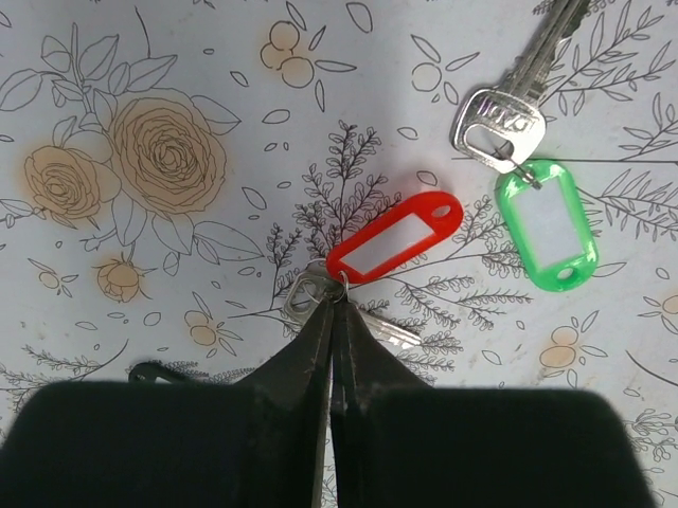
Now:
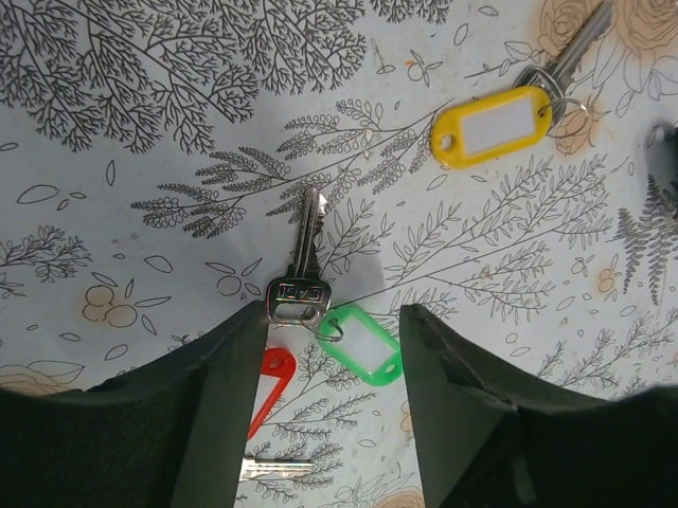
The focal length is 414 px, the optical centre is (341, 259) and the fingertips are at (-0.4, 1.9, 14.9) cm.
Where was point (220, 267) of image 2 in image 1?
[426, 47]
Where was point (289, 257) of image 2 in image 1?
[512, 64]
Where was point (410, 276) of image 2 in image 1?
[653, 155]
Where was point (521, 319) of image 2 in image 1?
out of view
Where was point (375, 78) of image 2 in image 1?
out of view
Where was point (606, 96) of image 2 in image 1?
out of view
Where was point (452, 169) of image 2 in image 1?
out of view
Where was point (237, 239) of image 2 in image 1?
[462, 14]
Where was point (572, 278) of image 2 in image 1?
out of view
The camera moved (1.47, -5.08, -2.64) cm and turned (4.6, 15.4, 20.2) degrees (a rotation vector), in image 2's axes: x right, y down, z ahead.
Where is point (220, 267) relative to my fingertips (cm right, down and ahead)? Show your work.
Match in image 1: (426, 47)
Lens distortion: small
Without the rotation = (426, 47) rotated by (-4.6, -15.4, -20.2) degrees = (245, 90)
Disparity in y = 90 - 267 = -177 px
Pixels from centre = 90 - 259 = -169 px
Depth = (focal length * move down - pixels from centre * move ahead) / disparity = (414 * (-5.08) - (-169) * (-2.64)) / (-177) = (-2103.12 - 446.16) / (-177) = -2549.28 / (-177) = 14.4 cm
Right of the camera = (x - centre x) * depth / focal length = (220 - 341) * 14.4 / 414 = -4.2 cm
Down from the camera = (y - centre y) * depth / focal length = (267 - 259) * 14.4 / 414 = 0.3 cm
From the fingertips = (right, down, depth) - fingertips = (-4.2, 0.3, 14.4) - (-0.4, 1.9, 14.9) = (-3.8, -1.6, -0.5) cm
Between the fingers? maybe
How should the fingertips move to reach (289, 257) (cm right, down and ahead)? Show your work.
Match in image 1: (512, 64)
Lens distortion: small
Without the rotation = (512, 64) rotated by (-4.6, -15.4, -20.2) degrees = (326, 87)
Disparity in y = 87 - 257 = -170 px
Pixels from centre = 87 - 259 = -172 px
Depth = (focal length * move down - pixels from centre * move ahead) / disparity = (414 * (-5.08) - (-172) * (-2.64)) / (-170) = (-2103.12 - 454.08) / (-170) = -2557.2 / (-170) = 15.0 cm
Right of the camera = (x - centre x) * depth / focal length = (289 - 341) * 15.0 / 414 = -1.9 cm
Down from the camera = (y - centre y) * depth / focal length = (257 - 259) * 15.0 / 414 = -0.1 cm
From the fingertips = (right, down, depth) - fingertips = (-1.9, -0.1, 15.0) - (-0.4, 1.9, 14.9) = (-1.5, -2.0, 0.1) cm
Between the fingers? no
